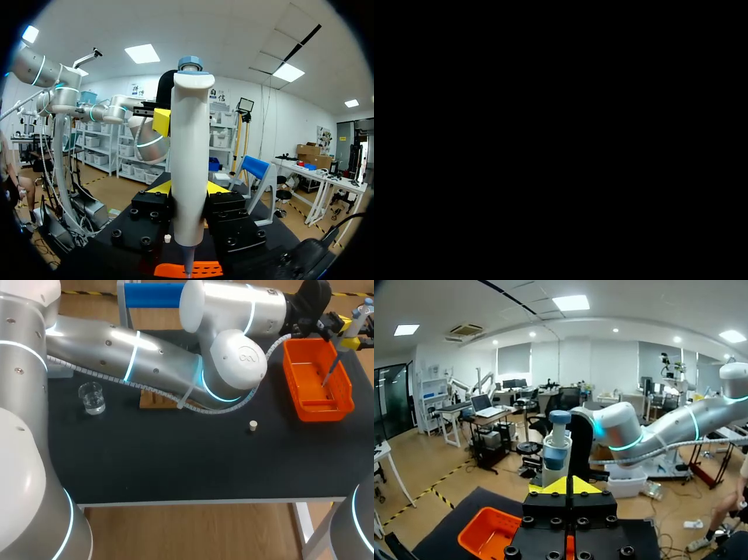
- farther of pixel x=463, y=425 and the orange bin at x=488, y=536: pixel x=463, y=425
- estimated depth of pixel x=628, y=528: 0.3 m
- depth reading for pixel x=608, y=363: 4.4 m
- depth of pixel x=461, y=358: 4.0 m
